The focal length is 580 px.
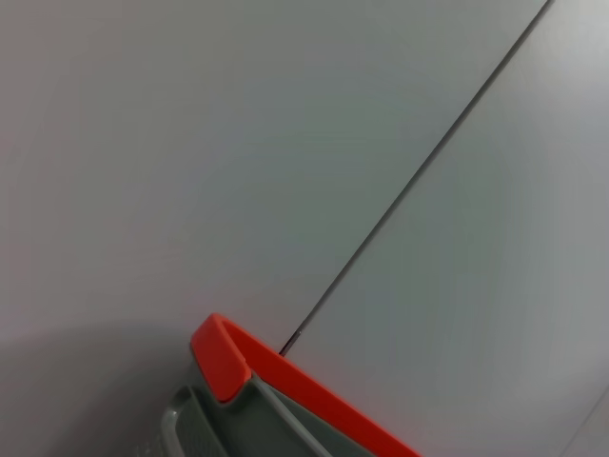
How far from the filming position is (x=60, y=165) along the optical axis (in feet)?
1.312

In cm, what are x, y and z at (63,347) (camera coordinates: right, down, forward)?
(-17.0, 8.4, 42.2)

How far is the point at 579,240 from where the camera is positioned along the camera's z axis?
2.049ft

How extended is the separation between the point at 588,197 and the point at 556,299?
0.113 metres

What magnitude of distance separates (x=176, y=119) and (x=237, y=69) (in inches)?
2.38

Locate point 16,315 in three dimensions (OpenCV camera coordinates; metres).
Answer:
(-0.195, 0.058, 0.405)

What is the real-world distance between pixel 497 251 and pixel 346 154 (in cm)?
20.0

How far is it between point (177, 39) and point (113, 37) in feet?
0.143

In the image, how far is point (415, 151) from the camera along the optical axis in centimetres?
51.7

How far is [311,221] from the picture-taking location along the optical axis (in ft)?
1.597

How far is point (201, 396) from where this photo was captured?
33.1cm

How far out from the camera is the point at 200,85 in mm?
429

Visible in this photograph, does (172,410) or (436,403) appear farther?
(436,403)

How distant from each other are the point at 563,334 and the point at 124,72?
52.5 centimetres

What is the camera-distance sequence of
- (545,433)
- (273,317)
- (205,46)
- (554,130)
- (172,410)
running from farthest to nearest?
(545,433)
(554,130)
(273,317)
(205,46)
(172,410)

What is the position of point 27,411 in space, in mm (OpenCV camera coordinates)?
(-194, 129, 419)

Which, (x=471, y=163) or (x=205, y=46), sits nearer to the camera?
(x=205, y=46)

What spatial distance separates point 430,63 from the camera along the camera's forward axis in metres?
0.507

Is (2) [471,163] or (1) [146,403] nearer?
(1) [146,403]

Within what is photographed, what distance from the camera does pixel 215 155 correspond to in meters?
0.443

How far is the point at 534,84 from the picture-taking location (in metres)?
0.560

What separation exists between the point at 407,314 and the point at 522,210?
0.527 ft

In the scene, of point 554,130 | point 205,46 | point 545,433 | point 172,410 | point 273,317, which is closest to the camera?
point 172,410
